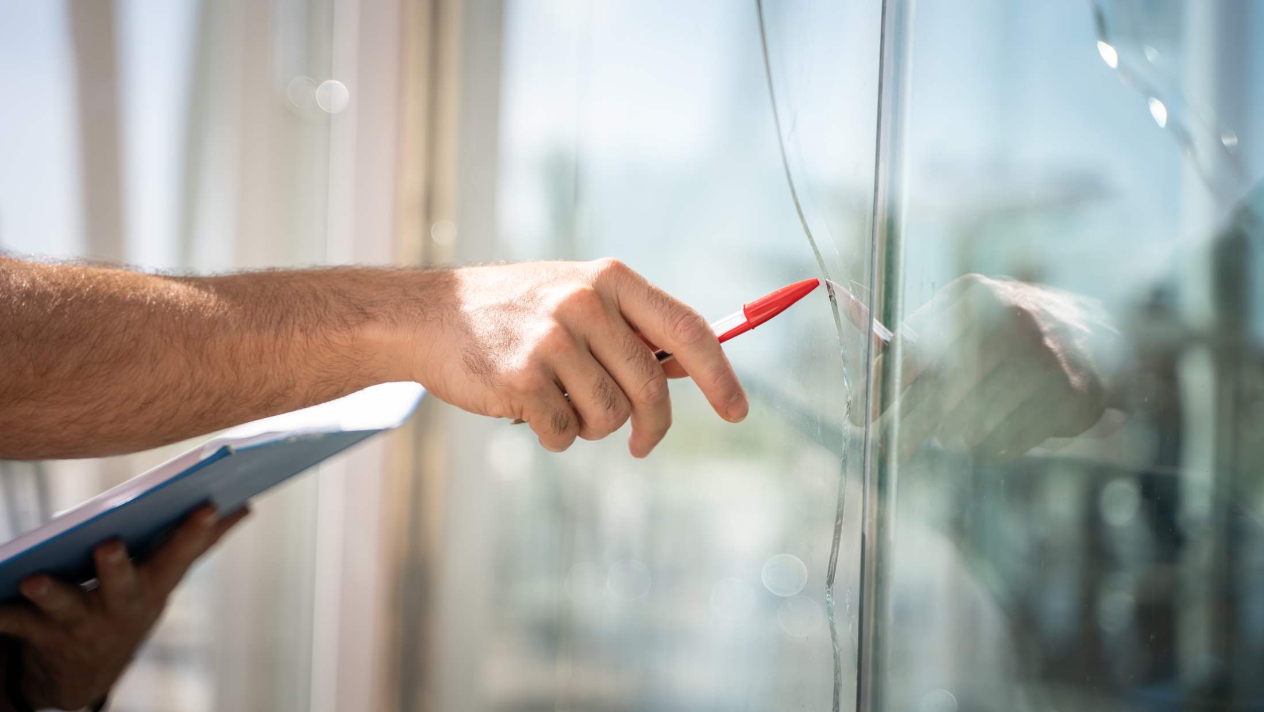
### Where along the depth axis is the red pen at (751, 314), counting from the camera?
around 39.5 cm

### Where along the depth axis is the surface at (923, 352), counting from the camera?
around 39.7 cm

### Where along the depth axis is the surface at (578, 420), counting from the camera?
around 40.9 cm

